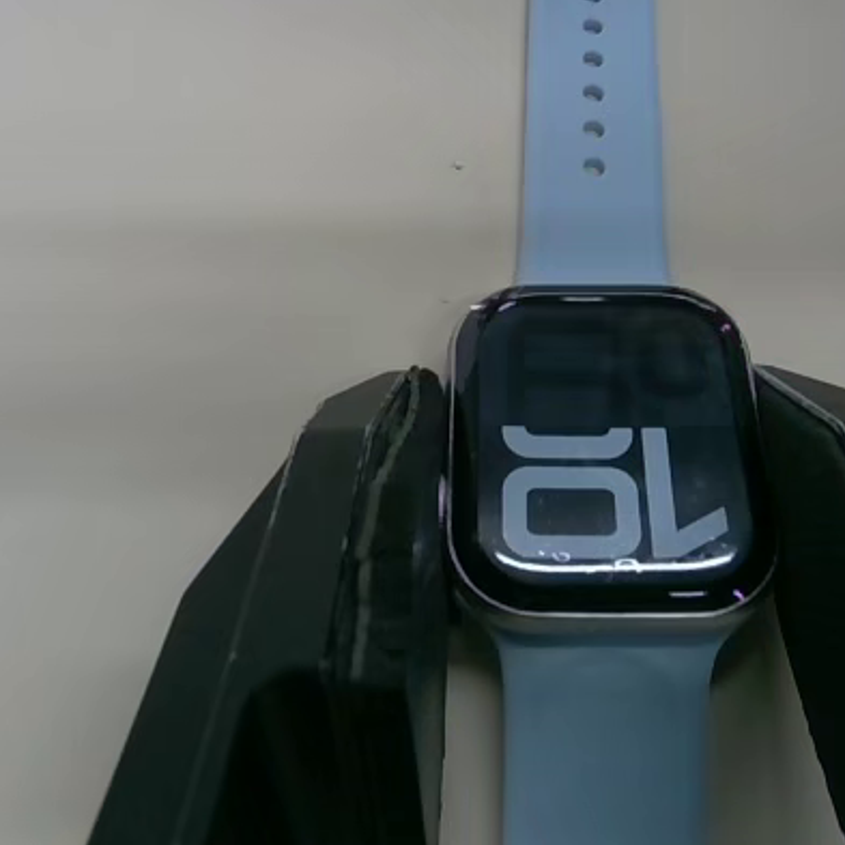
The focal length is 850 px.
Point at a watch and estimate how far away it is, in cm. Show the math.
Pixel: (605, 452)
Endpoints: (449, 364), (734, 324)
Size in the image = √((734 - 449)² + (364 - 324)²) = 288 px
Real size ≈ 3.3 cm
Depth = focal length × real size / size in the image = 850 × 3.3 / 288 = 9.7 cm
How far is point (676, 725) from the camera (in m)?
0.08
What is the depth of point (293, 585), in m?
0.06
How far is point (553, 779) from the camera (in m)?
0.08
